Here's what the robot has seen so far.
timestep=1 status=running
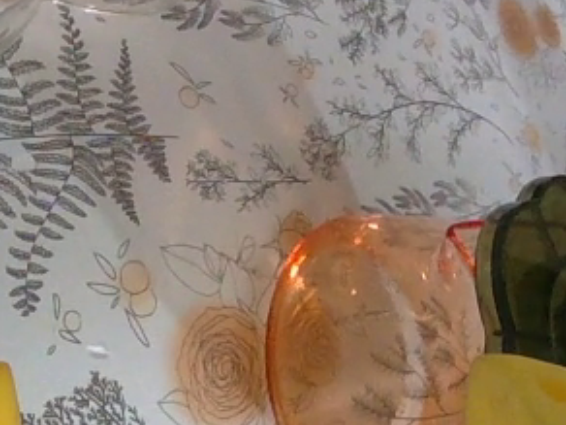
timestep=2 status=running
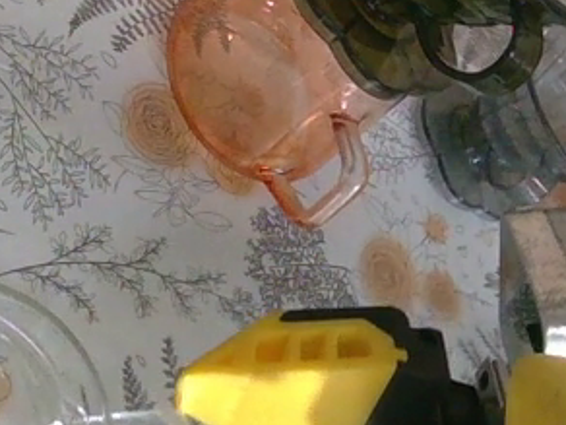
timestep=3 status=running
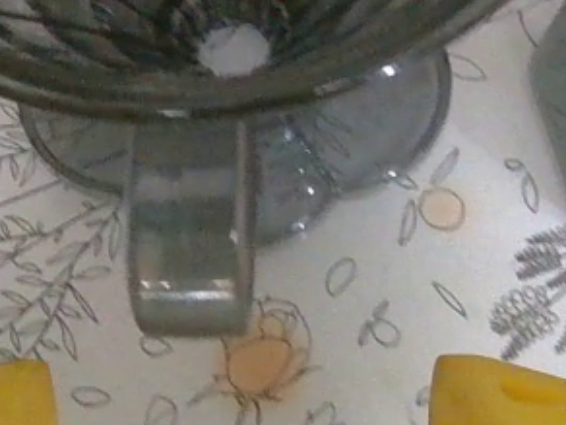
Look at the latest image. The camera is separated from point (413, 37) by 82 mm.
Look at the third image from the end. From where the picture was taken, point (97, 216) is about 227 mm away.
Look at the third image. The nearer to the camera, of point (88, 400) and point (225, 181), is point (225, 181).
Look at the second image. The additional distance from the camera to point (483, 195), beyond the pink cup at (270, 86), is 62 mm.
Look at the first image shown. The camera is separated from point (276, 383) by 258 mm.
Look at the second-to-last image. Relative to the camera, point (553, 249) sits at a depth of 169 mm.
